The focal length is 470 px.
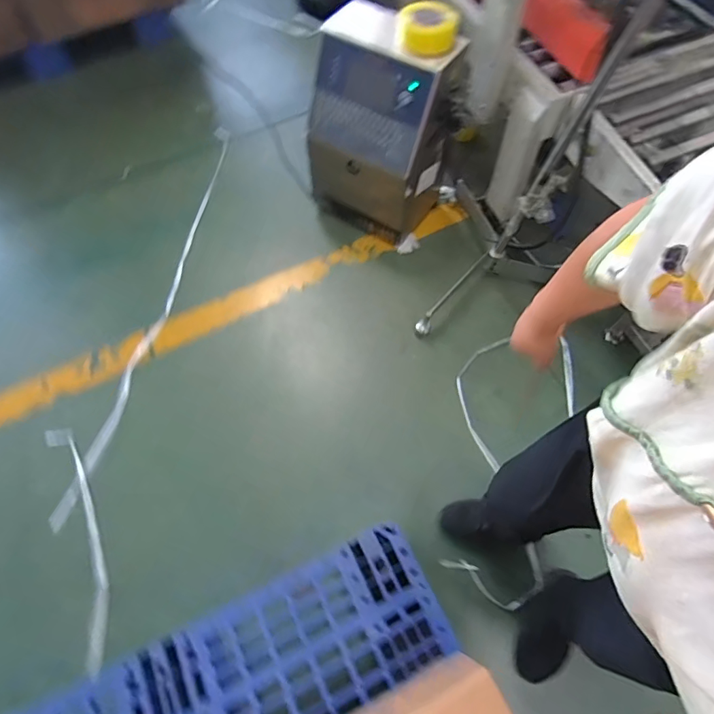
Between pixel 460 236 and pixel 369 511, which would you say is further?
pixel 460 236

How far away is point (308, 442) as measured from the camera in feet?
4.166

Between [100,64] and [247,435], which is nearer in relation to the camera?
[247,435]

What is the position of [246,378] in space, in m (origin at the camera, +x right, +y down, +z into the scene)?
(-0.309, 0.060, 1.299)

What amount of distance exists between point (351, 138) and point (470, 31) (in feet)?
1.303

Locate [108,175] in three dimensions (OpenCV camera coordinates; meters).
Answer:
(-0.872, -0.635, 1.636)

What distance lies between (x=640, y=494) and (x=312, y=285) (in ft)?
4.187

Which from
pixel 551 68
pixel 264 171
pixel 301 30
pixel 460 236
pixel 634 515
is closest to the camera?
pixel 634 515

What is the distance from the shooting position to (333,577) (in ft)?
3.230

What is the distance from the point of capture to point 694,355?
0.603ft

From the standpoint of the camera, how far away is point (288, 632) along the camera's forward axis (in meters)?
0.933

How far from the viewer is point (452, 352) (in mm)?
1386

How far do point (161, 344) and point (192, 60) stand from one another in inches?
54.23

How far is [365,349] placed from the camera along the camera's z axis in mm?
1376

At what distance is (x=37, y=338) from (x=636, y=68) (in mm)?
1852

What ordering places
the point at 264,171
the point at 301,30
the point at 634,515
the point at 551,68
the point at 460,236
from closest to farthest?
the point at 634,515 < the point at 551,68 < the point at 460,236 < the point at 264,171 < the point at 301,30

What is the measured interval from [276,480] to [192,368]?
0.377 meters

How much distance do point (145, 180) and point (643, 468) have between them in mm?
1856

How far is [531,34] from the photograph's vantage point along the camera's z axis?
1.222m

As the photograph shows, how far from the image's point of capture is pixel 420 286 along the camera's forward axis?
1.476m

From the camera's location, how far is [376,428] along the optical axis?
1.275m

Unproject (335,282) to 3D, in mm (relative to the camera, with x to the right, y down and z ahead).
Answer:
(-68, -232, 1449)
